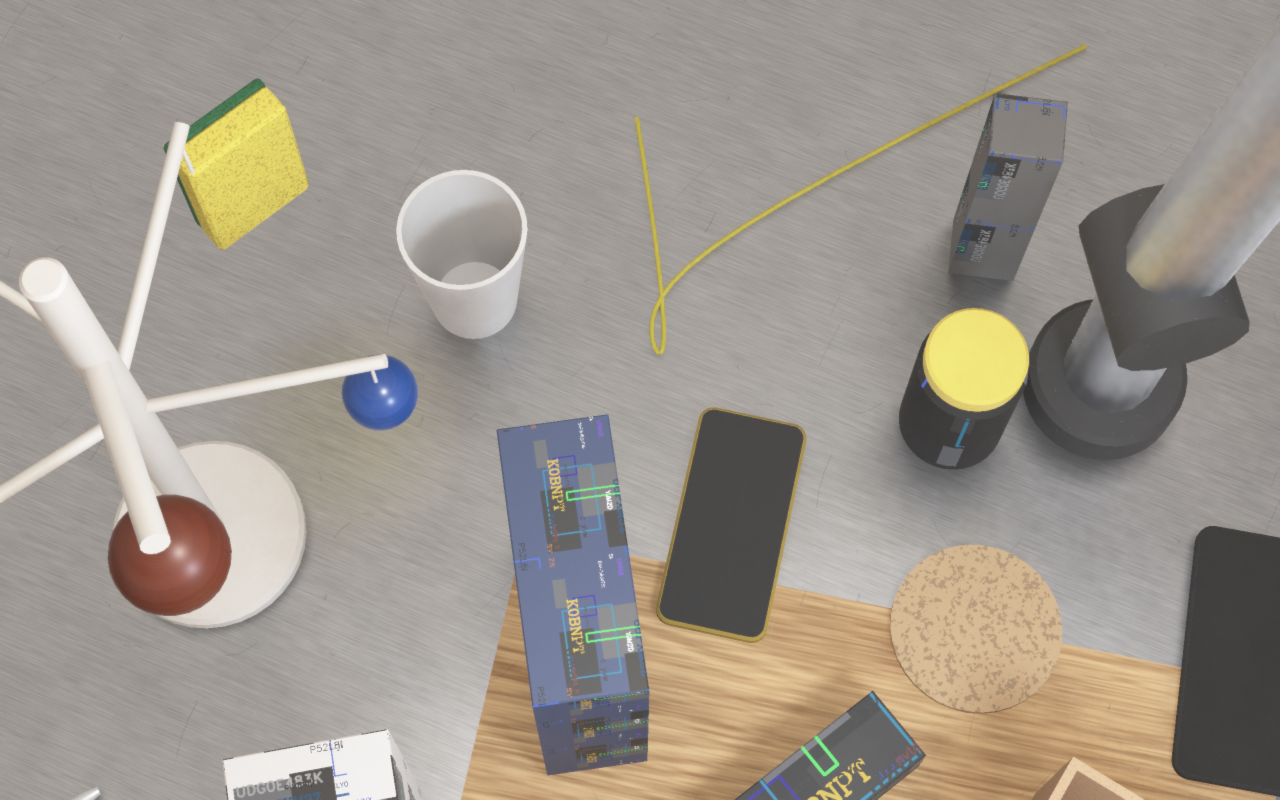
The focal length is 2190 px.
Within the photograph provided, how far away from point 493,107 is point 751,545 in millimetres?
346

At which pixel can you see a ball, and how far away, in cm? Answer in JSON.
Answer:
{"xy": [381, 396], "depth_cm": 112.8}

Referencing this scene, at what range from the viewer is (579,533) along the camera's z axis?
1.146 m

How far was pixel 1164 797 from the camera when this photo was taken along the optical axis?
1.300m

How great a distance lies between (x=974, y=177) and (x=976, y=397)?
14.6cm

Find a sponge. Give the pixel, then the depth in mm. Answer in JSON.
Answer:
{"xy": [241, 164], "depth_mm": 1185}

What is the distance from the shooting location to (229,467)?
1.355 metres

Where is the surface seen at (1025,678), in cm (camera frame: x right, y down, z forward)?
(23.2, 16.8, 132.0)

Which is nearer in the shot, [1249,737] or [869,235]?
[1249,737]

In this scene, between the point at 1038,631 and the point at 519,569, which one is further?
the point at 1038,631

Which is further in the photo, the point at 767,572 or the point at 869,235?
the point at 869,235

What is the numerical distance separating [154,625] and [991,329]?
0.534 m

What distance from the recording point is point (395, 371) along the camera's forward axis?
1134 millimetres

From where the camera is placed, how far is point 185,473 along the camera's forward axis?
1225 millimetres

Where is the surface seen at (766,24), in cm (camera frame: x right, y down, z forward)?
(8.5, -25.3, 147.6)

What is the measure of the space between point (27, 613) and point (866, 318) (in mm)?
554

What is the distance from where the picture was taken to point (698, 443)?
136.5 centimetres

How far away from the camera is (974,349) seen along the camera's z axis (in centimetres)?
126.8

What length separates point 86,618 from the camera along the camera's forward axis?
133.7cm
